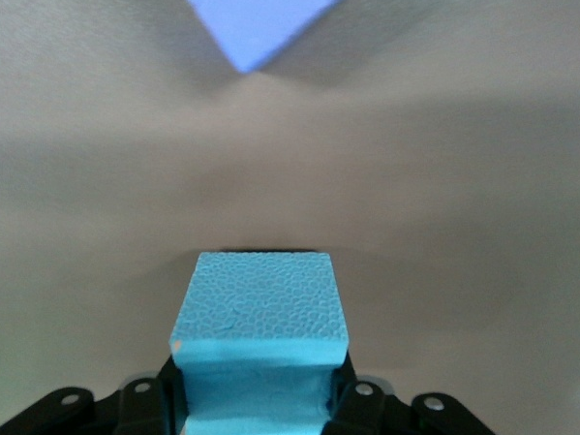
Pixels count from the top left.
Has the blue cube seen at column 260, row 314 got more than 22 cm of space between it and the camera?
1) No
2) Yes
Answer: 1
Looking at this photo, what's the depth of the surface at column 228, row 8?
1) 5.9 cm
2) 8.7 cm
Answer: 2
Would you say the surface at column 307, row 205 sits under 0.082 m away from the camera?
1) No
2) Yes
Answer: 1
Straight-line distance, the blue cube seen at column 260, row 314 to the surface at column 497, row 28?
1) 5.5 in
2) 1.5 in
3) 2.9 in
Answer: 1
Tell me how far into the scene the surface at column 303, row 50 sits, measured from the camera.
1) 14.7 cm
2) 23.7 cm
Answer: 1
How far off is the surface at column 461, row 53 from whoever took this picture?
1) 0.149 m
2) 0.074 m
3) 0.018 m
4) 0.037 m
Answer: 1
